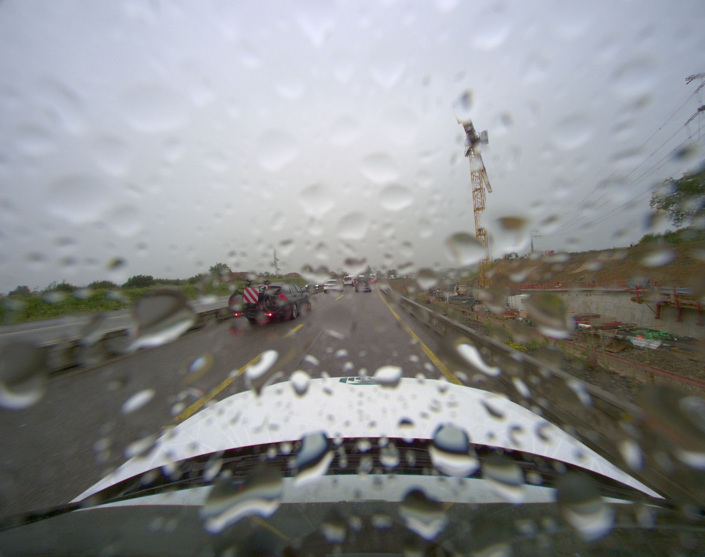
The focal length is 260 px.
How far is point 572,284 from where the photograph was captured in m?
42.6

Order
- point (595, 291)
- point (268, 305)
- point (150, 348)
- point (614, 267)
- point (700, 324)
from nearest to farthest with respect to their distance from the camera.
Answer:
1. point (150, 348)
2. point (268, 305)
3. point (700, 324)
4. point (595, 291)
5. point (614, 267)

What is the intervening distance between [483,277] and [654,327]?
24139 millimetres

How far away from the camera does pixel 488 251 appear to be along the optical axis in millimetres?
51018

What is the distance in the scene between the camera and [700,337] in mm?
25223

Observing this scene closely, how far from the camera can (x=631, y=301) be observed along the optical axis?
1285 inches

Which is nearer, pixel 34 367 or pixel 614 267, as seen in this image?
pixel 34 367

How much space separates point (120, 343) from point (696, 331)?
43290 millimetres

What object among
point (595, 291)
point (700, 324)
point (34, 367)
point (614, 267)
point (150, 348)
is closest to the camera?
point (34, 367)

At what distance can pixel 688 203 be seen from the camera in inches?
1734

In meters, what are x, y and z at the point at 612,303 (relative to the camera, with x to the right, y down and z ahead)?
(34.26, 3.50, 35.50)

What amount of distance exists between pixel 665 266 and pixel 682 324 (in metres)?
13.6

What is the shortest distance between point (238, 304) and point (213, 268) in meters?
1.30

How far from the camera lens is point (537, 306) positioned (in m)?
40.0

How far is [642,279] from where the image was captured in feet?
102

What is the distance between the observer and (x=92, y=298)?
20.9 metres

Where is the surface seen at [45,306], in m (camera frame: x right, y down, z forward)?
(-20.62, 1.94, 17.43)

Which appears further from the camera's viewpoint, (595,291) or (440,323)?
(595,291)

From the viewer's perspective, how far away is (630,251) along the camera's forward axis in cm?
4430

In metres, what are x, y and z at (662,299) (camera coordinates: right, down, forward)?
(31.03, 2.29, 26.78)

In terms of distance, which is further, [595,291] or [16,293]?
[595,291]

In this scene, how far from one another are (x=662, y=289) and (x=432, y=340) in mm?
35210

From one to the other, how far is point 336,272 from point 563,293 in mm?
41808
